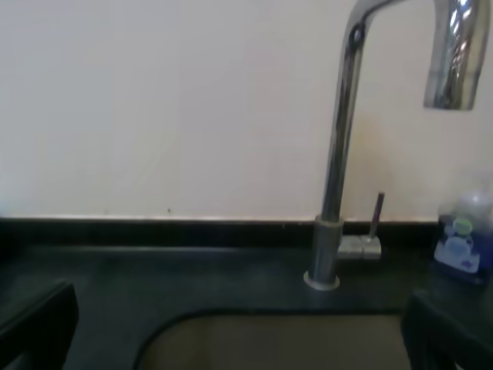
From the end effector fingertips to the faucet near column 466, row 41 it is 17.7 centimeters.
